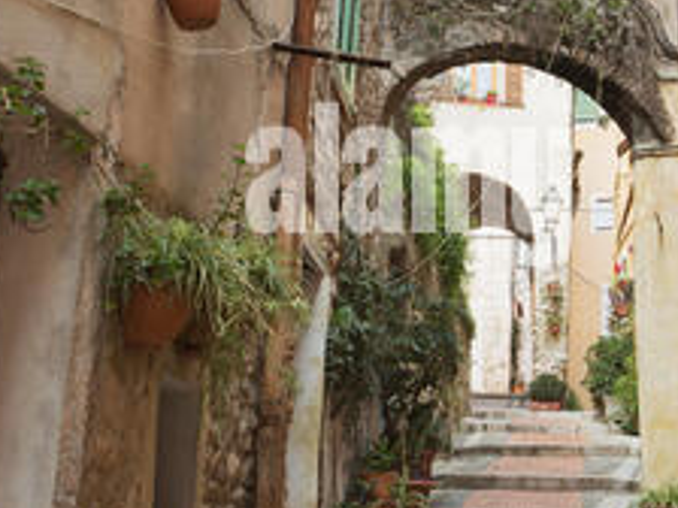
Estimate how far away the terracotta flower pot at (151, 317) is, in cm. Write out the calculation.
Edges: (120, 316), (191, 316)
Physical size ≈ 24.9 cm
Size in pixels = 191 - 120 = 71 px
Focal length ≈ 1120 px
Depth = focal length · physical size / size in pixels = 1120 · 24.9 / 71 = 392.8 cm
